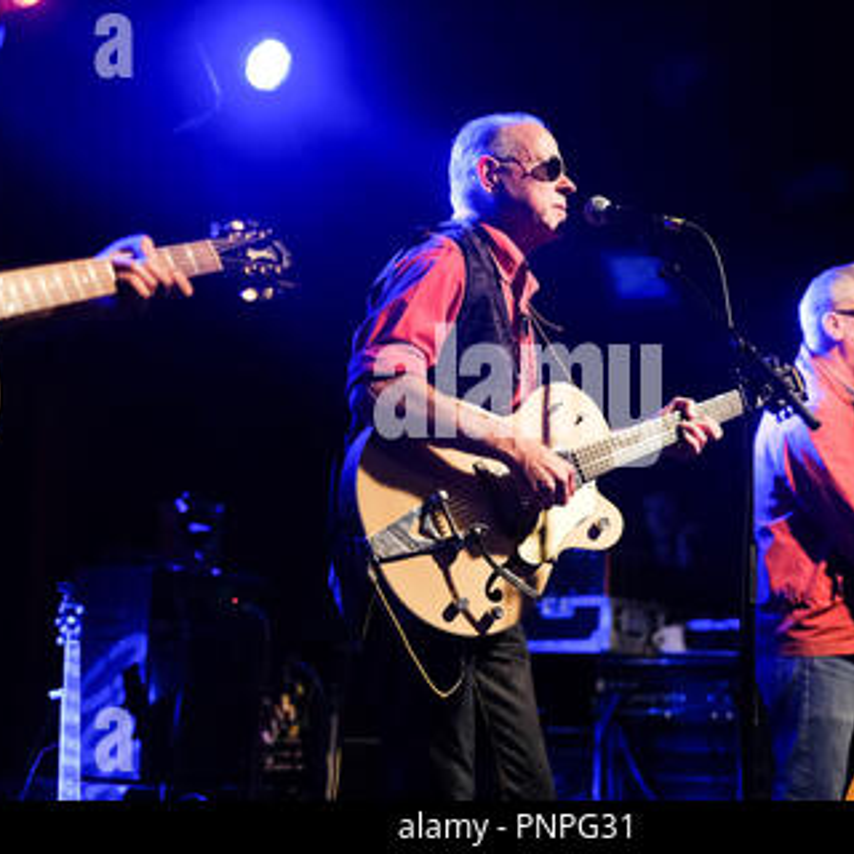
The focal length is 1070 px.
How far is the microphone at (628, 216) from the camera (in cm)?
327.5
